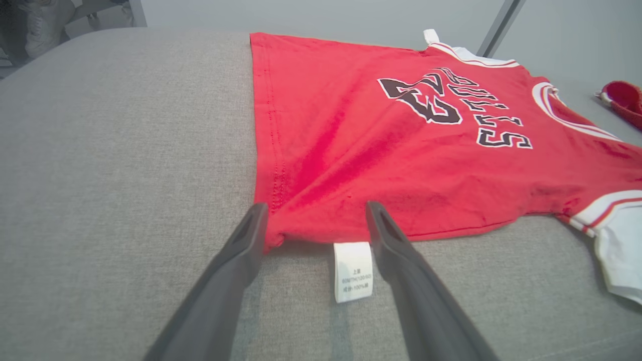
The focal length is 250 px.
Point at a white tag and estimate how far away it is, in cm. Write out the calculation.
Position in the image: (353, 257)
Endpoints: (353, 243), (353, 299)
Size in the image = 299 - 243 = 56 px
Physical size: about 3.0 cm
Depth = focal length * physical size / size in the image = 250 * 3.0 / 56 = 13.4 cm
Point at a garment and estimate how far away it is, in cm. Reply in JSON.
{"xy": [429, 132], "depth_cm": 22.5}
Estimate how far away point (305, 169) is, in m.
0.170
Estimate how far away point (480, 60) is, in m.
0.389
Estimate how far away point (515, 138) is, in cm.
24.1
